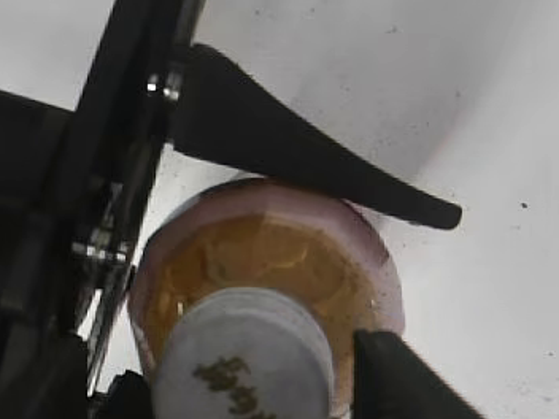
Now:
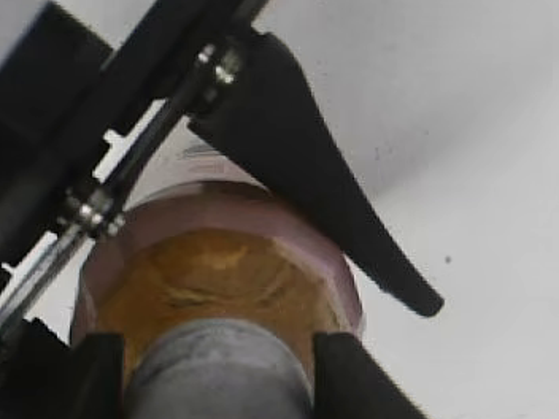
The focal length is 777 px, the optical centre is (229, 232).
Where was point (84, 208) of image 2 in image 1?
[89, 249]
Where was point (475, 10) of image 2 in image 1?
out of view
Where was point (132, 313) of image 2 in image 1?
[164, 330]
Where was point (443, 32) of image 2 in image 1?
out of view
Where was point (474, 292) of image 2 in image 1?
out of view
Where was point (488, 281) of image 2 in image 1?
out of view
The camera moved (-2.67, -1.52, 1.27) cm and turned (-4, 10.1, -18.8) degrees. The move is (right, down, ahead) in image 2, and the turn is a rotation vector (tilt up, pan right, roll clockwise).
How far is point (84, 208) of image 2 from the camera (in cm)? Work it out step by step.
Same point in image 1: (89, 249)
Lens distortion: small
With the camera's turn undone = (89, 249) rotated by (4, -10.1, 18.8) degrees = (-46, 123)
Parallax in x = -46 − 84 = -130 px
Pixels from centre = -46 − 229 = -275 px
Depth = (focal length × move right − pixels from centre × move ahead) ÷ parallax = (777 × (-2.67) − (-275) × 1.27) ÷ (-130) = (-2074.59 − (-349.25)) ÷ (-130) = -1725.34 ÷ (-130) = 13.3 cm
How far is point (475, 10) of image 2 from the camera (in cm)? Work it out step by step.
Same point in image 1: out of view, so can't triangulate
Depth ≈ 30.6 cm
